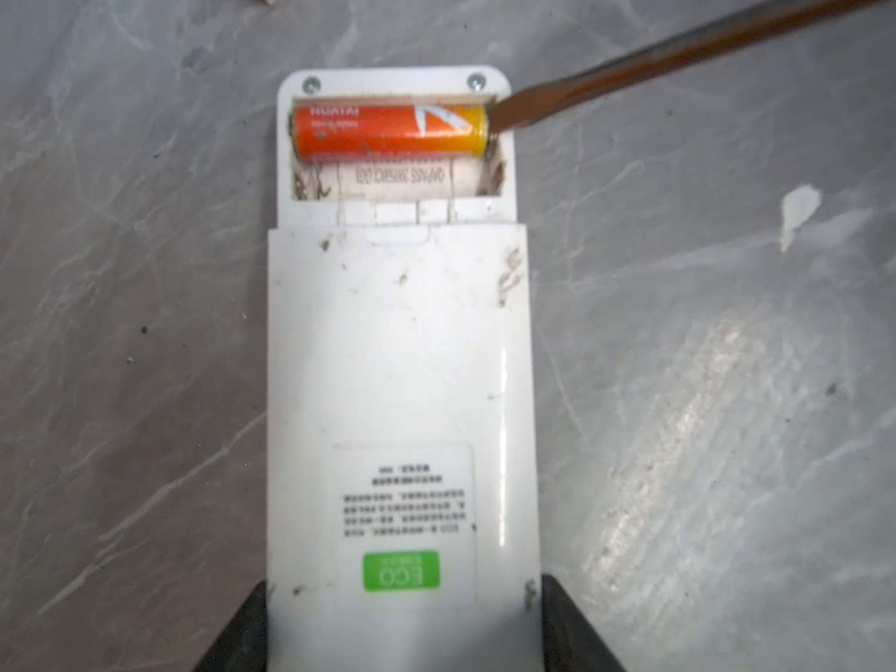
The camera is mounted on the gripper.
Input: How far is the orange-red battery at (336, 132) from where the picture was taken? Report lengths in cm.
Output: The orange-red battery at (336, 132) sits about 9.6 centimeters away.
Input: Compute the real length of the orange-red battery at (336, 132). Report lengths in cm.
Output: That's around 4.4 centimeters.
